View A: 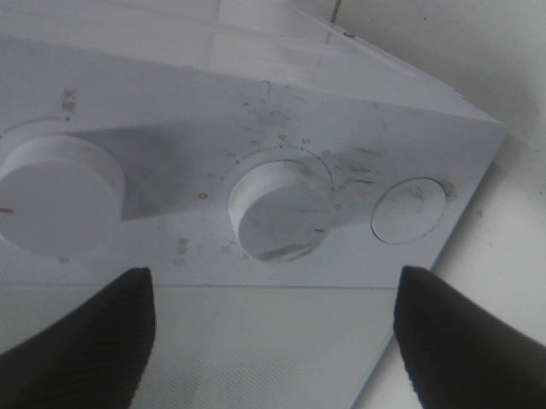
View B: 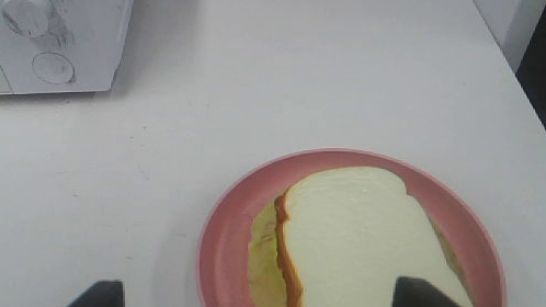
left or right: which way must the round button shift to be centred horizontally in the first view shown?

Left.

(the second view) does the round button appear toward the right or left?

Left.

